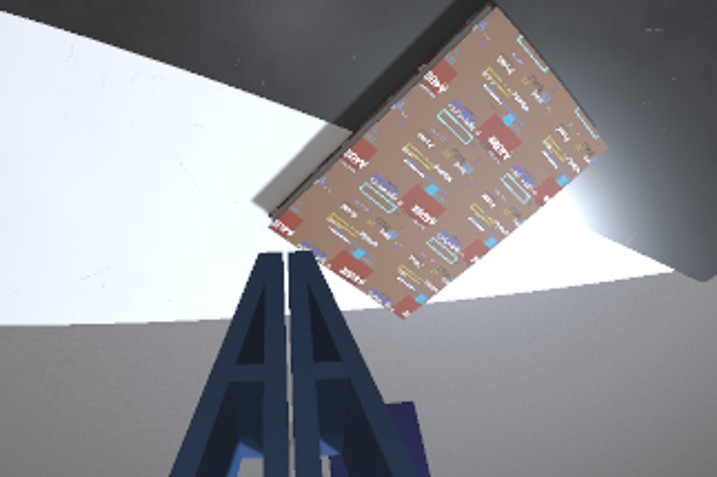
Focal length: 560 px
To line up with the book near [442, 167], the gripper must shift right.
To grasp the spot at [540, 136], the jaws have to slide right.
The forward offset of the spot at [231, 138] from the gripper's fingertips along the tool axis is 19.7 centimetres.
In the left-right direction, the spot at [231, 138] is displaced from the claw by 2.5 centimetres to the left.
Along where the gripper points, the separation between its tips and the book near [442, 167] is 18.5 centimetres.
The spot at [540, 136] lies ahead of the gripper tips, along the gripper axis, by 18.5 centimetres.
